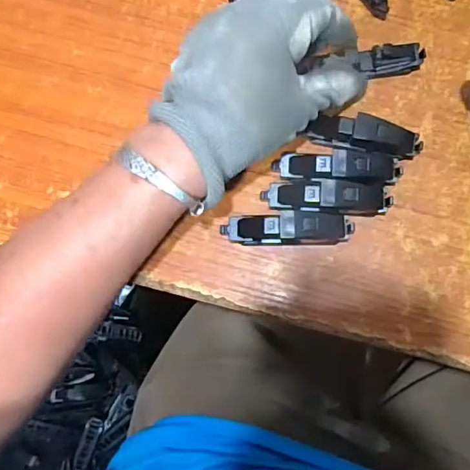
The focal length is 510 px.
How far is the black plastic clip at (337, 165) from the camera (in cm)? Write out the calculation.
Edge pixels: (272, 164), (401, 171)
Physical size ≈ 8.3 cm
Size in pixels = sqrt((401 - 272)^2 + (171 - 164)^2) = 129 px
Depth = focal length * physical size / size in pixels = 510 * 8.3 / 129 = 32.8 cm
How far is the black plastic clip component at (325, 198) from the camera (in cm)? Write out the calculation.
Edge pixels: (260, 192), (392, 203)
Physical size ≈ 8.4 cm
Size in pixels = sqrt((392 - 260)^2 + (203 - 192)^2) = 132 px
Depth = focal length * physical size / size in pixels = 510 * 8.4 / 132 = 32.5 cm
